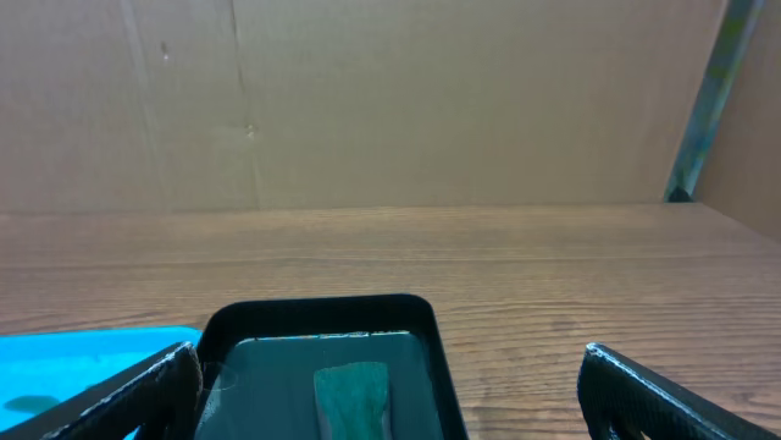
Question: side-to-side offset of the black tray at column 325, row 309 from fingertips
(in centimetres)
Answer: 5.7 cm to the left.

Question: side-to-side offset of the sponge at column 354, row 397 from fingertips
(in centimetres)
Answer: 2.3 cm to the left.

Question: Quick check: fingertips to the sponge at column 354, row 397, along the approach axis, how far? (in centimetres)
Answer: 12.2 cm.

Question: What's the forward offset of the black tray at column 325, row 309 from the fingertips along the tool axis? (in centimetres)
Answer: 21.7 cm.

Question: How much do I need to move up or down, in my own frame, to center the gripper on the sponge at column 354, row 397? (in centimetres)
Answer: 15.2 cm down.

